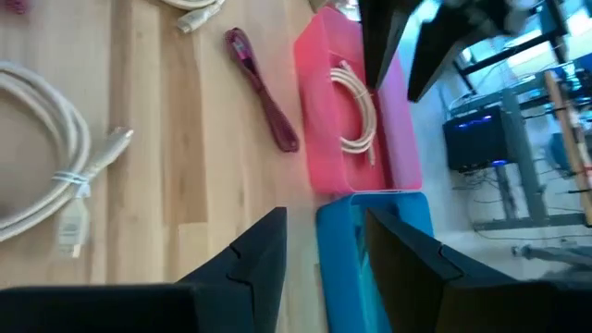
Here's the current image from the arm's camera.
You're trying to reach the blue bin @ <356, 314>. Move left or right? Easy: right.
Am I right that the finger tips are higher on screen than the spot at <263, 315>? Yes.
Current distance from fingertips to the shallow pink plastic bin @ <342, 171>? Looks like 25.0 cm.
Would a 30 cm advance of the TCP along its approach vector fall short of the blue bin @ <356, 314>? no
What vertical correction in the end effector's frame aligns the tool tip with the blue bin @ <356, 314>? The gripper should go 21.5 cm down.
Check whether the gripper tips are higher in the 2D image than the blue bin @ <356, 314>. Yes.
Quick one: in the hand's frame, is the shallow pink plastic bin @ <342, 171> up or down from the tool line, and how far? You'd move 7.4 cm down.
